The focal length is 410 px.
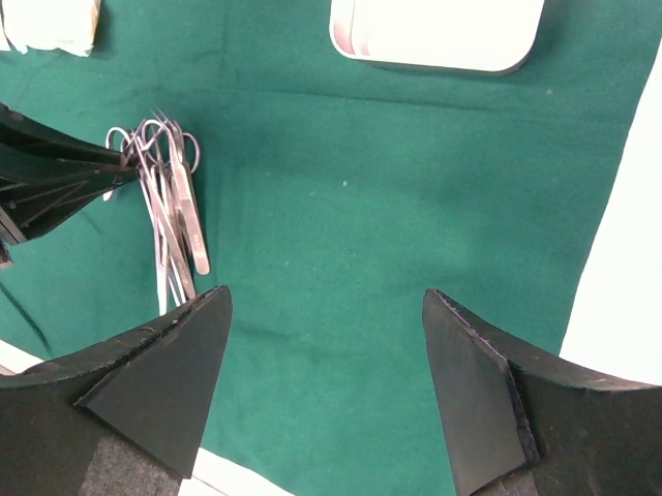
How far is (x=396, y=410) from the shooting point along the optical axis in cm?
26.5

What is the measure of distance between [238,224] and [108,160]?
0.321ft

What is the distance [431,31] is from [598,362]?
0.608 ft

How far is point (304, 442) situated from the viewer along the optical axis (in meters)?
0.308

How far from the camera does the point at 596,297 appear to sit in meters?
0.198

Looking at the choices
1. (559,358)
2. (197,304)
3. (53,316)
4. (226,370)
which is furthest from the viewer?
(53,316)

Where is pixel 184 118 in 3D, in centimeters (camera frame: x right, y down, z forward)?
(-10.4, -8.6, 27.3)

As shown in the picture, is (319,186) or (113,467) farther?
(319,186)

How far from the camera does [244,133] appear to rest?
25.7 centimetres

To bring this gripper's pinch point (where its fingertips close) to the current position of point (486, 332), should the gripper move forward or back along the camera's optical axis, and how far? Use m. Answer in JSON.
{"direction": "back", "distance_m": 0.049}

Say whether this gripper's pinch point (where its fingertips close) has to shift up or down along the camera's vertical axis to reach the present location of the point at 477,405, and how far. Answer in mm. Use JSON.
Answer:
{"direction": "down", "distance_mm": 17}

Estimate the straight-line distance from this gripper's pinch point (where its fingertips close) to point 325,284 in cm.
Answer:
11.3

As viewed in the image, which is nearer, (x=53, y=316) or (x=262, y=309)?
(x=262, y=309)

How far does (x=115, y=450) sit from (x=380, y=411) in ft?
0.719

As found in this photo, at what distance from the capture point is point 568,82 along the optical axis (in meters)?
0.179

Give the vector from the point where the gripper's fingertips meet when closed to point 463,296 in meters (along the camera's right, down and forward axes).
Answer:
(0.074, 0.009, 0.076)

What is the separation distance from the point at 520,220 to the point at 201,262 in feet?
0.708

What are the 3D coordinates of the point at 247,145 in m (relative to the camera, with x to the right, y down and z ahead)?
(-0.058, -0.064, 0.258)

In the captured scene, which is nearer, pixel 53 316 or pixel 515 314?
pixel 515 314

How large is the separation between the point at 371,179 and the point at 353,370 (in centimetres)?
12.8

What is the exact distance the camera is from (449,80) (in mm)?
199

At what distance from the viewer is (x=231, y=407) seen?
0.333 meters

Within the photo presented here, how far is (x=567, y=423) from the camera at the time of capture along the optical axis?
5.4cm

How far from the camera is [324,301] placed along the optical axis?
266 millimetres

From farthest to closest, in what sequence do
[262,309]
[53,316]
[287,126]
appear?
[53,316] > [262,309] > [287,126]

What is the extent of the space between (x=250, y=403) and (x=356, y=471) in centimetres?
9.5

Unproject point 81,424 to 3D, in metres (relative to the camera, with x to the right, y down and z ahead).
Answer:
(-0.042, 0.029, 0.066)
